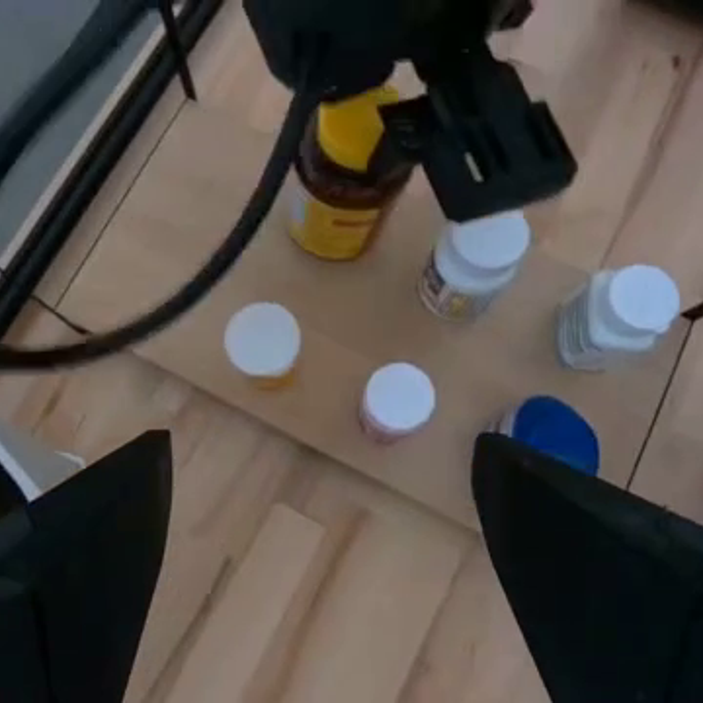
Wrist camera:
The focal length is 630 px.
1. After a horizontal flip of the picture, would the white-capped bottle located at <618, 315> sit further to the right or left than the white cap located at <262, 330>?
Left.
2. Which direction, left or right, do you sweep the white-capped bottle located at <618, 315> to get it farther from the gripper, as the camera sees it?
Right.
